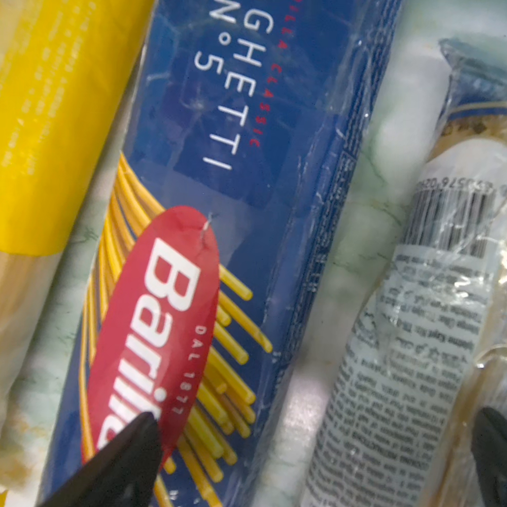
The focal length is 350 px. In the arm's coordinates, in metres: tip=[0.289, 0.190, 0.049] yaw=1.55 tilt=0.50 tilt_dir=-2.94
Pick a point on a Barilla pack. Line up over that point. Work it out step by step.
Barilla pack: pixel (272, 33)
Spot straight below the gripper: (317, 376)
Gap right in the picture ≈ -0.011 m
Gap up in the picture ≈ 0.107 m
Picture right, in the arm's axes = (cos(yaw), sin(yaw)) = (cos(1.55), sin(1.55)) = (0.021, 1.000)
Picture up, in the arm's axes = (-sin(yaw), cos(yaw)) = (-1.000, 0.021)
Move = gap right × picture right + gap up × picture up = -0.011 × (0.021, 1.000) + 0.107 × (-1.000, 0.021) = (-0.107, -0.009) m
New position = tip + move = (0.289, 0.190) + (-0.107, -0.009) = (0.182, 0.181) m
Length of the move = √((-0.107)² + (-0.009)²) = 0.107 m
Lined up before the move (within 0.02 m)? 0.107 ≥ 0.02, so no
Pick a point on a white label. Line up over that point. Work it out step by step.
White label: pixel (416, 329)
Spot straight below the gripper: (317, 376)
Gap right in the picture ≈ 0.031 m
Gap up in the picture ≈ 0.026 m
Picture right, in the arm's axes = (cos(yaw), sin(yaw)) = (cos(1.55), sin(1.55)) = (0.021, 1.000)
Picture up, in the arm's axes = (-sin(yaw), cos(yaw)) = (-1.000, 0.021)
Move = gap right × picture right + gap up × picture up = 0.031 × (0.021, 1.000) + 0.026 × (-1.000, 0.021) = (-0.025, 0.032) m
New position = tip + move = (0.289, 0.190) + (-0.025, 0.032) = (0.264, 0.222) m
Length of the move = √((-0.025)² + 0.032²) = 0.041 m
Lined up before the move (within 0.02 m)? 0.041 ≥ 0.02, so no
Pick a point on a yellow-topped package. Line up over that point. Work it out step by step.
Yellow-topped package: pixel (25, 31)
Spot straight below the gripper: (317, 376)
Gap right in the picture ≈ -0.098 m
Gap up in the picture ≈ 0.115 m
Picture right, in the arm's axes = (cos(yaw), sin(yaw)) = (cos(1.55), sin(1.55)) = (0.021, 1.000)
Picture up, in the arm's axes = (-sin(yaw), cos(yaw)) = (-1.000, 0.021)
Move = gap right × picture right + gap up × picture up = -0.098 × (0.021, 1.000) + 0.115 × (-1.000, 0.021) = (-0.117, -0.096) m
New position = tip + move = (0.289, 0.190) + (-0.117, -0.096) = (0.172, 0.094) m
Length of the move = √((-0.117)² + (-0.096)²) = 0.151 m
Lined up before the move (within 0.02 m)? 0.151 ≥ 0.02, so no
